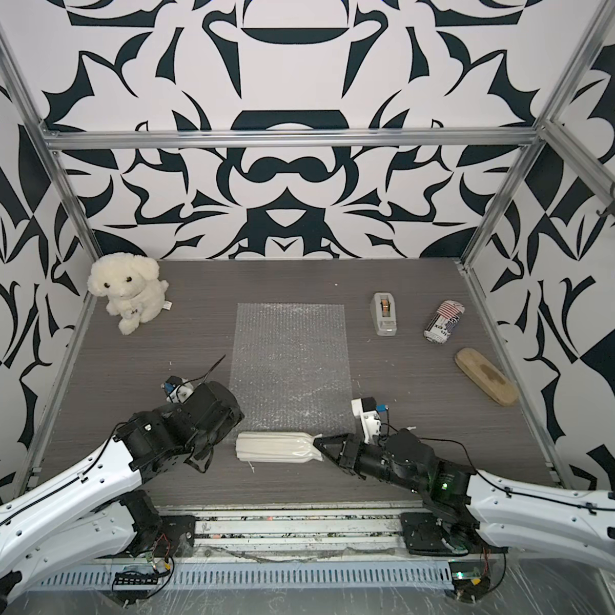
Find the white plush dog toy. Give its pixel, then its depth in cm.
(137, 293), 99.2 cm
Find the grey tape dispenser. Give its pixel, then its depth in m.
(384, 306), 1.055 m
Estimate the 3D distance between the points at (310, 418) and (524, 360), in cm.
60.1
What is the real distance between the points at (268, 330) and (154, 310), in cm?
31.5
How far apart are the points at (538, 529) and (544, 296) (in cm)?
59.8
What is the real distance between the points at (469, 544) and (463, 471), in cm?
13.9
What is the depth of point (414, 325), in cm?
105.7
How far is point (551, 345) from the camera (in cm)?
91.8
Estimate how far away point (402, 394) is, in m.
0.949
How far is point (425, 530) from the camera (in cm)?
75.6
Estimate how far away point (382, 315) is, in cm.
106.0
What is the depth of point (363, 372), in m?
0.984
